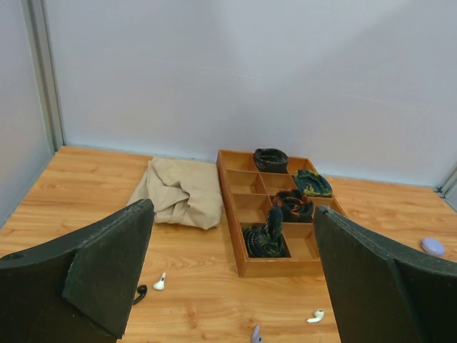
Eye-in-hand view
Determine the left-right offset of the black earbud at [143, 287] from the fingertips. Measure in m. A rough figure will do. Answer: left 0.14m
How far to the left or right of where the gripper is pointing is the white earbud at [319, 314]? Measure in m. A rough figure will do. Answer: right 0.14m
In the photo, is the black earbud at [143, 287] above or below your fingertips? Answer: below
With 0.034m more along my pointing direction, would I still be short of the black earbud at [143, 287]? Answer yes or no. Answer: yes
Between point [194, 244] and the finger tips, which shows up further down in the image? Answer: point [194, 244]
